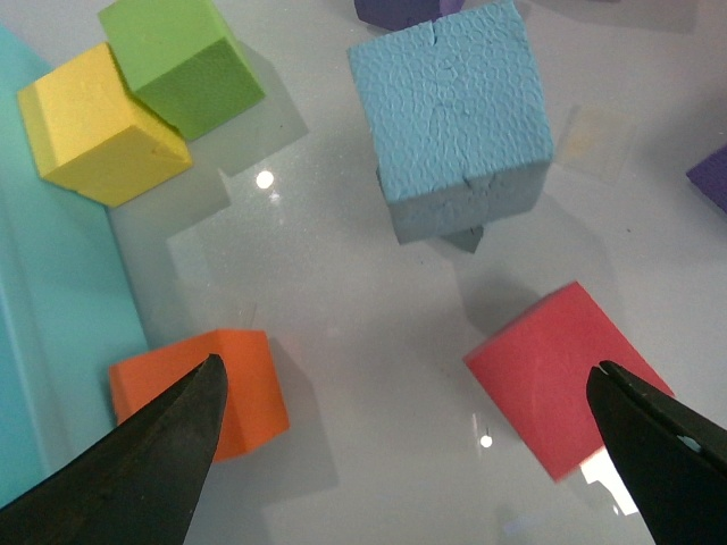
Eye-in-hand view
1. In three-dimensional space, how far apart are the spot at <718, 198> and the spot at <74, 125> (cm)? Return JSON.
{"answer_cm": 34.3}
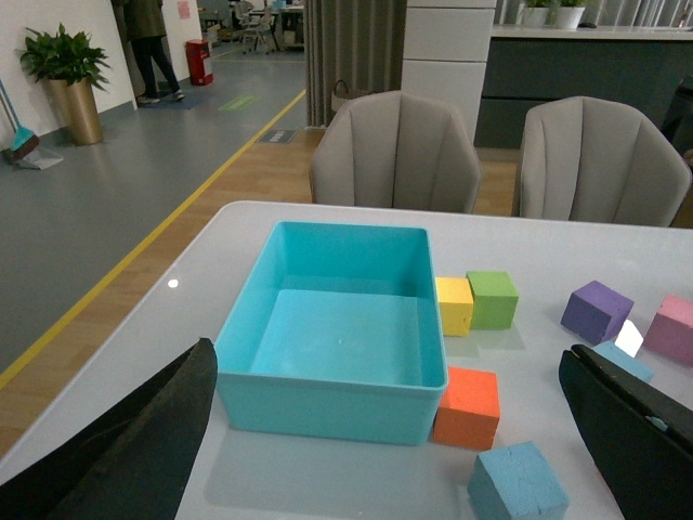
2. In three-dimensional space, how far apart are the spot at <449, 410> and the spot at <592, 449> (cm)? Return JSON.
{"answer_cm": 36.0}
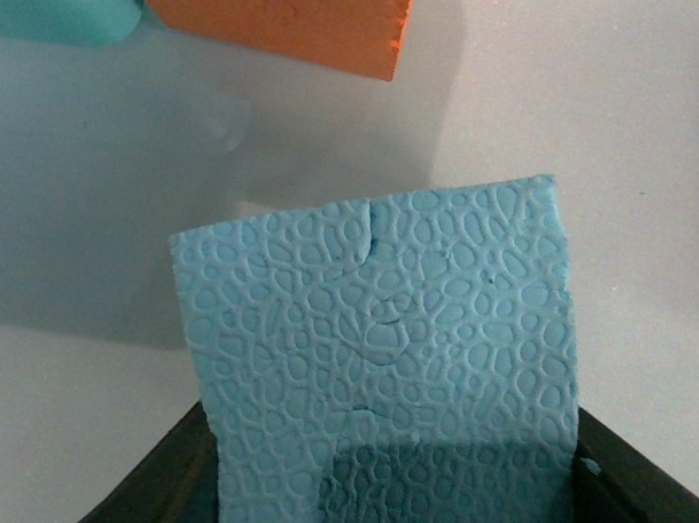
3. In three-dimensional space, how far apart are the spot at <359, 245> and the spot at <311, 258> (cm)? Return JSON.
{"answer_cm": 0.7}
